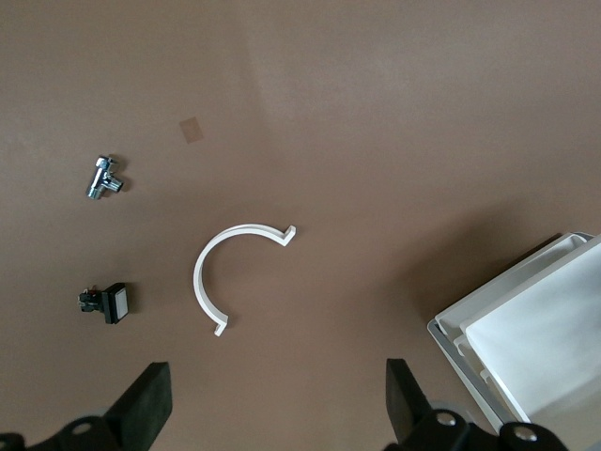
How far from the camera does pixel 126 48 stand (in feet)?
1.48

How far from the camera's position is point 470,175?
53.4 centimetres

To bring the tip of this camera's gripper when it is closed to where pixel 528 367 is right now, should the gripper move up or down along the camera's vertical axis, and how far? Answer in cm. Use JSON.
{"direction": "down", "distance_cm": 10.4}

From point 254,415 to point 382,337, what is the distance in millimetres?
250

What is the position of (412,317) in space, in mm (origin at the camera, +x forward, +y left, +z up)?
(586, -176, -141)

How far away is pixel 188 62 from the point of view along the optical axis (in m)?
0.46

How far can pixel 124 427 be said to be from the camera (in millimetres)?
113

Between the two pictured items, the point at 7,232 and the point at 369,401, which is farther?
the point at 369,401

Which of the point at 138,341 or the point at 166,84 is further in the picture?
the point at 138,341

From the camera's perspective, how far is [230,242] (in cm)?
52.6

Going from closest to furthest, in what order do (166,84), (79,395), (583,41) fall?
(166,84) < (583,41) < (79,395)

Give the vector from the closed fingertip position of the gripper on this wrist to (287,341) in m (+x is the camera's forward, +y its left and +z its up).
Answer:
(0.411, 0.014, -0.115)

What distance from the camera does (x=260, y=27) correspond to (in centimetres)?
45.9

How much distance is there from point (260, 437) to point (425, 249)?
42.0 cm

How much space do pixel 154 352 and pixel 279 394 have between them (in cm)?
21.1

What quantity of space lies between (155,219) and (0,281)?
237 millimetres

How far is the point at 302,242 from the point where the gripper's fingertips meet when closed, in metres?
0.38

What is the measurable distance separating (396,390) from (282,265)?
0.41m

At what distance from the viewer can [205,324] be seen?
0.56 m

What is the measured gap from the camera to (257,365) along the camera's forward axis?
1.909 ft

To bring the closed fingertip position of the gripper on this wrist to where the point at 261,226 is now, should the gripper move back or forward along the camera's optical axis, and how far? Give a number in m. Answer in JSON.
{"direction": "forward", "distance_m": 0.354}

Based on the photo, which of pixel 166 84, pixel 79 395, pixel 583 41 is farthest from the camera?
pixel 79 395

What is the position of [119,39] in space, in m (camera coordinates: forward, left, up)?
(0.447, 0.228, 0.235)

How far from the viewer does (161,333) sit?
55.1 centimetres

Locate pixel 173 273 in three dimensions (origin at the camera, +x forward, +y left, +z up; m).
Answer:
(0.530, 0.190, -0.065)

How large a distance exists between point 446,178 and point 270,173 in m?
0.26
